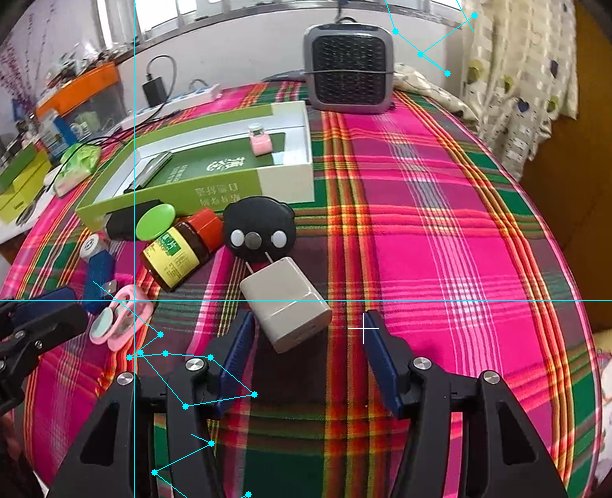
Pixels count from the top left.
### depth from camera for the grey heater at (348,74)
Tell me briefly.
Depth: 25.3 centimetres.

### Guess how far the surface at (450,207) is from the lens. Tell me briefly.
17.5 centimetres from the camera.

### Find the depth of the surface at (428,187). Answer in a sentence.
It's about 19.1 centimetres away.

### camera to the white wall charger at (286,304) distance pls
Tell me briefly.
Approximately 11.4 centimetres.

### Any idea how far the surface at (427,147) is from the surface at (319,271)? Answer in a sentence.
The distance is about 20.3 centimetres.

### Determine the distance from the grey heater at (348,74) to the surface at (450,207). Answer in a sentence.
I'd say 21.2 centimetres.

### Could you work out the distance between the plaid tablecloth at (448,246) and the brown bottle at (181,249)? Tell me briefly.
17.3 centimetres or so.

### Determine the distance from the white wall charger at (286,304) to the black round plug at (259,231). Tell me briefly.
Best guess: 5.2 centimetres.

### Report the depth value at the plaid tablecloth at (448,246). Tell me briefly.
Maybe 15.1 centimetres.

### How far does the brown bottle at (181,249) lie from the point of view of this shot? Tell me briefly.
Approximately 13.2 centimetres.

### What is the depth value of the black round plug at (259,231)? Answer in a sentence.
The depth is 14.6 centimetres.

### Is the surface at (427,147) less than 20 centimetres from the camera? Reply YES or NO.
NO

